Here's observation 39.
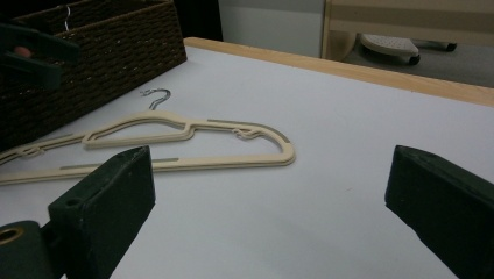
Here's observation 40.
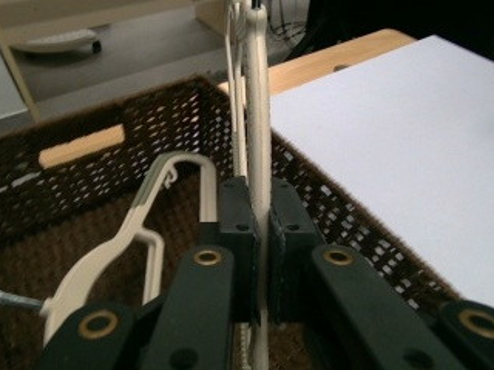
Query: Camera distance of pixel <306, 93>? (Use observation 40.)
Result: 55.1 centimetres
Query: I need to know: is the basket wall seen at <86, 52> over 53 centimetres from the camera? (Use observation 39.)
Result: No
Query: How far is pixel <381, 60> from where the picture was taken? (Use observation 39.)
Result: 171.8 centimetres
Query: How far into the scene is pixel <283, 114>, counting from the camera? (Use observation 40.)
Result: 50.5 centimetres
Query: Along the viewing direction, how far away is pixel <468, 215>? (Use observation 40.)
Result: 41.0 centimetres
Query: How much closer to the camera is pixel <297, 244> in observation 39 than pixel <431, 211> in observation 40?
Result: 18.9 centimetres
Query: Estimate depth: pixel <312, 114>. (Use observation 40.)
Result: 51.2 centimetres
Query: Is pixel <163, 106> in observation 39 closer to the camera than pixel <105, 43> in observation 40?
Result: Yes
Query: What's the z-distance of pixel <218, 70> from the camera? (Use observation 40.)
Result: 172.4 centimetres
